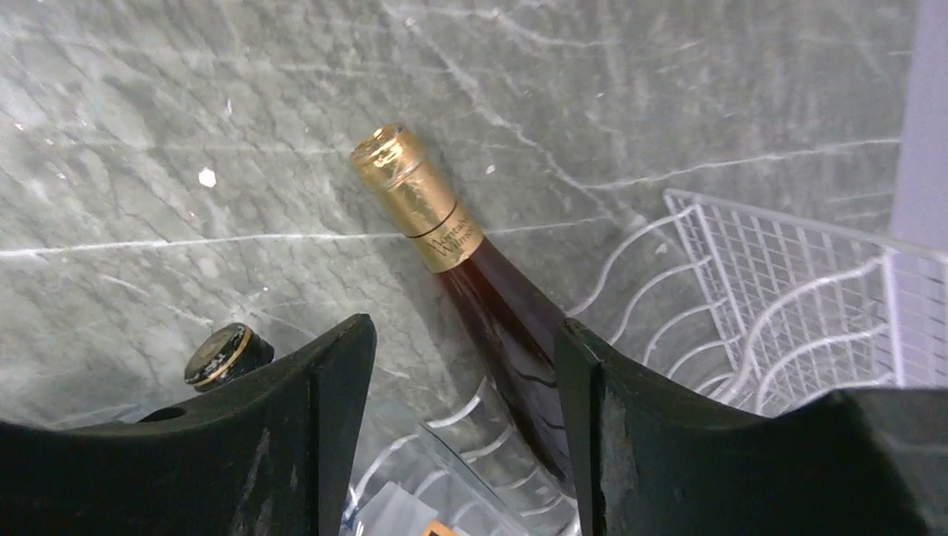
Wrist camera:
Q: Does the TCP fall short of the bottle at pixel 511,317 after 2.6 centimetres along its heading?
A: yes
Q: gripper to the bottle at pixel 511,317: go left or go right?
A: It's right for the bottle at pixel 511,317.
